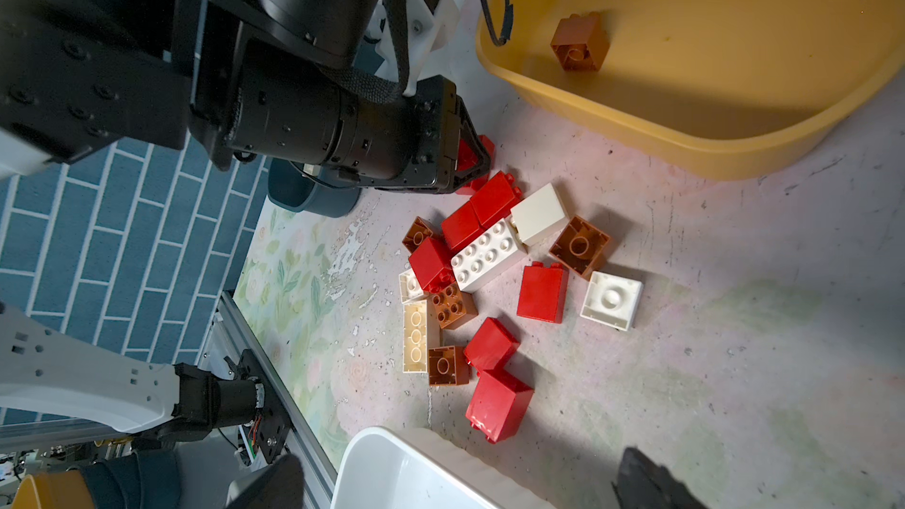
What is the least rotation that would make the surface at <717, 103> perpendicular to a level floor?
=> about 89°
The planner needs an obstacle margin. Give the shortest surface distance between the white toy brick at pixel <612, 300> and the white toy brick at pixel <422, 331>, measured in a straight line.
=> about 5in
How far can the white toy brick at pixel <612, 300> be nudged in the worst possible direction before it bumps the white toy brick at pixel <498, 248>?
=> about 2in
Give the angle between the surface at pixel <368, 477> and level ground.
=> about 76°
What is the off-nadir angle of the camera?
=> about 40°
